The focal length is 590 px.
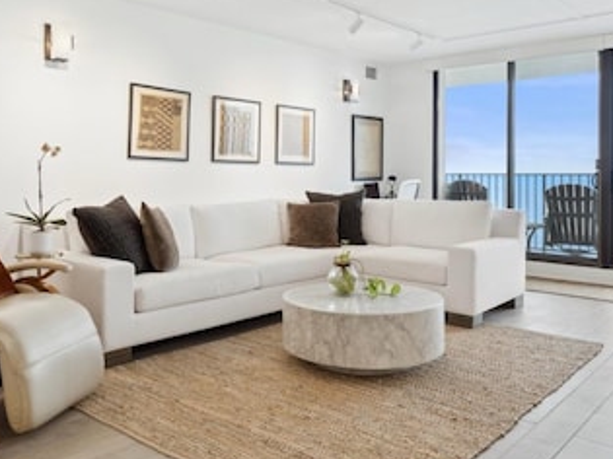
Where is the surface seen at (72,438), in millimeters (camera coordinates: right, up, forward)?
(-955, -844, 2433)

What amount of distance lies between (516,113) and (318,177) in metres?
2.34

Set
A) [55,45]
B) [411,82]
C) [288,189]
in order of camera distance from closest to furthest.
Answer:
[55,45] < [288,189] < [411,82]

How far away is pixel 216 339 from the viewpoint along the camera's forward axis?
3.91 m

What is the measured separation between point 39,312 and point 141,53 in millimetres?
2805

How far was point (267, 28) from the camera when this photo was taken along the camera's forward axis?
5508 mm

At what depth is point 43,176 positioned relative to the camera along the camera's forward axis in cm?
413

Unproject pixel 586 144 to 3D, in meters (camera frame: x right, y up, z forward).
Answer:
(2.94, 0.91, 6.29)

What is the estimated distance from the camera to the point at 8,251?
3975mm

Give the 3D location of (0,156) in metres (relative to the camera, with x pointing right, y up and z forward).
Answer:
(-2.08, 0.50, 3.88)

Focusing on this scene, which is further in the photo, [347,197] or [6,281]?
[347,197]

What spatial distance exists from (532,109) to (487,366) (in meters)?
4.20

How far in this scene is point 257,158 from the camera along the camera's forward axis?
575cm

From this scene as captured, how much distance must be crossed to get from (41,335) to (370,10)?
3.83 metres

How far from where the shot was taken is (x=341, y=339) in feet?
10.1

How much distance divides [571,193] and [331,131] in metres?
2.60

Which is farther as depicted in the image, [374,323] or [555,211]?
[555,211]

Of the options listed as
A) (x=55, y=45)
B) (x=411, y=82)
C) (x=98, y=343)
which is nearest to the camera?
(x=98, y=343)

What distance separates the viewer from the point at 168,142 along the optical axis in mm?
4907

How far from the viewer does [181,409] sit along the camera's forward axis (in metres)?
2.73

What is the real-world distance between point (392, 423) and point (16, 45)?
3.44 meters

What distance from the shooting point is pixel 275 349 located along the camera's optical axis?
3681mm

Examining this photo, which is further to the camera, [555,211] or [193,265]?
[555,211]
